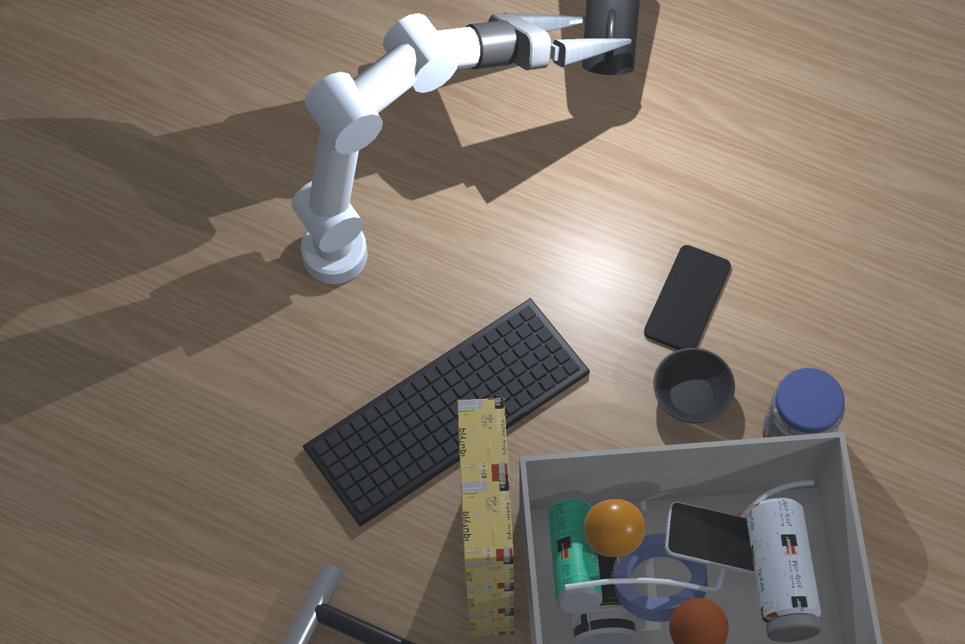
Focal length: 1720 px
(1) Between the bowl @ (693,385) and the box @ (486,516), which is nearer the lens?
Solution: the box
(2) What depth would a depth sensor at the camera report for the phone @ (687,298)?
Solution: approx. 7.4 feet
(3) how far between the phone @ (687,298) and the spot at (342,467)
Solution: approx. 1.7 feet
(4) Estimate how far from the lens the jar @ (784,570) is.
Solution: approx. 6.3 feet
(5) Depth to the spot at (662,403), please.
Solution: approx. 7.2 feet
